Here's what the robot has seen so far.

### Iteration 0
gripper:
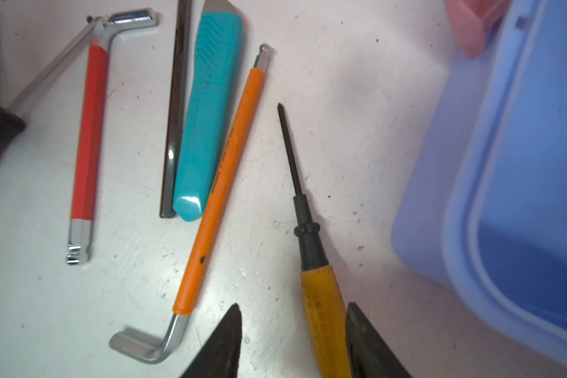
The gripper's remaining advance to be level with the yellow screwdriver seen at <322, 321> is 0.011 meters.

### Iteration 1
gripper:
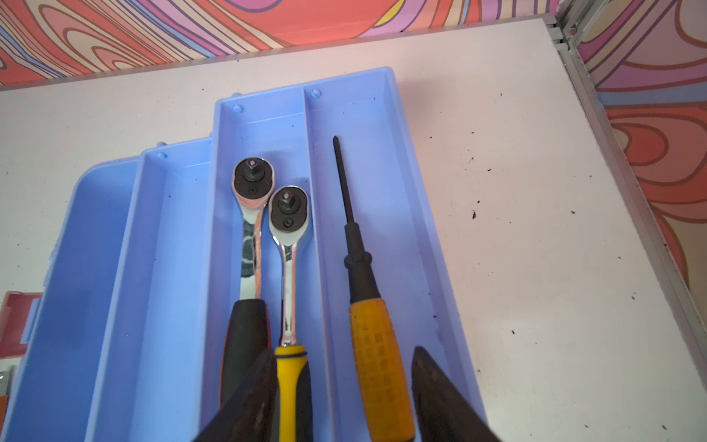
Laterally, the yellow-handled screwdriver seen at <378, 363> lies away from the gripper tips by 0.018 meters right.
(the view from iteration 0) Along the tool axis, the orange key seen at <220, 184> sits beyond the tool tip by 0.066 meters.
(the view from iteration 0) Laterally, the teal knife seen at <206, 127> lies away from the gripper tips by 0.054 meters left.

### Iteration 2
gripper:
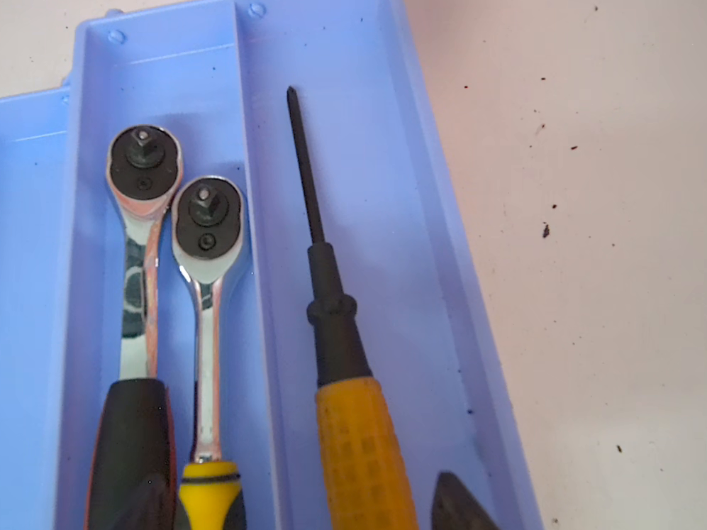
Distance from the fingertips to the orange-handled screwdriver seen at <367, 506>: 0.029 meters.

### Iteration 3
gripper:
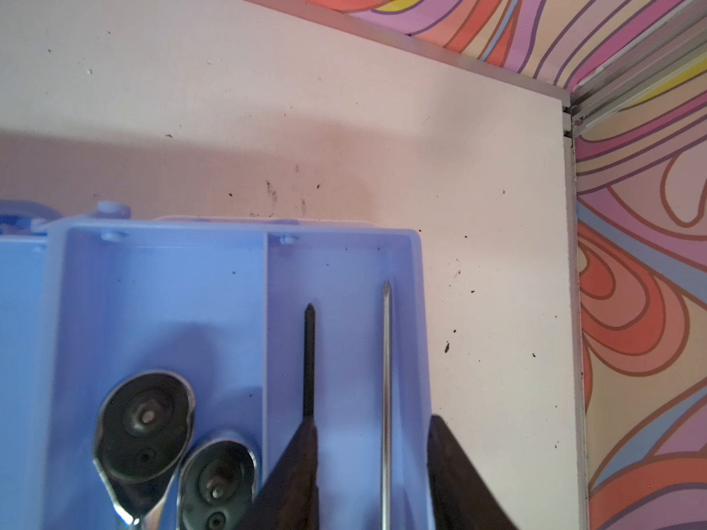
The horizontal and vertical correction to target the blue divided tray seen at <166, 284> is 0.075 meters left and 0.030 meters up.
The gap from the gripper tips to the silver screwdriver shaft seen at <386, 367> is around 0.041 meters.

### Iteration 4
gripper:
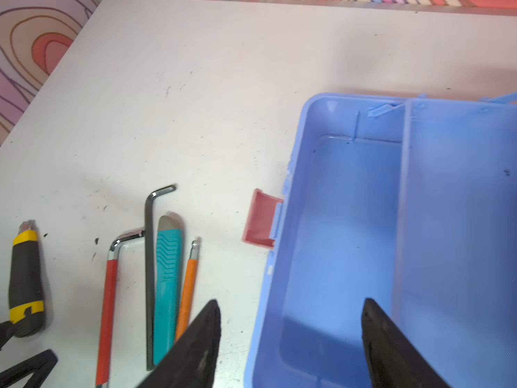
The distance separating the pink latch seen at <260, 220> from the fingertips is 0.132 meters.

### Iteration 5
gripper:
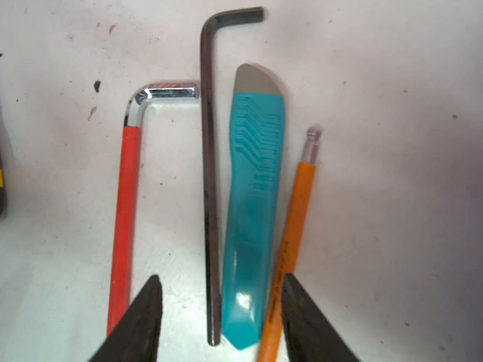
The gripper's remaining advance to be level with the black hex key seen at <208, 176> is 0.073 meters.
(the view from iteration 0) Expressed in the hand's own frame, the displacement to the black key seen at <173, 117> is 0.081 meters left, 0.063 meters up and 0.101 meters forward.
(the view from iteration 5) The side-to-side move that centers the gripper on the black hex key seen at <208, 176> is 0.004 meters left.
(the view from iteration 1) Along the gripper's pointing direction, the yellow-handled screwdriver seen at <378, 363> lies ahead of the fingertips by 0.006 meters.
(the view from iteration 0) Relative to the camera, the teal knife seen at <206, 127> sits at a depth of 0.145 meters.
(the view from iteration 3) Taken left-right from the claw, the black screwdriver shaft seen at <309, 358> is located 0.023 meters left.
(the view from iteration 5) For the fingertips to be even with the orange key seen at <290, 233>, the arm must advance 0.045 meters.
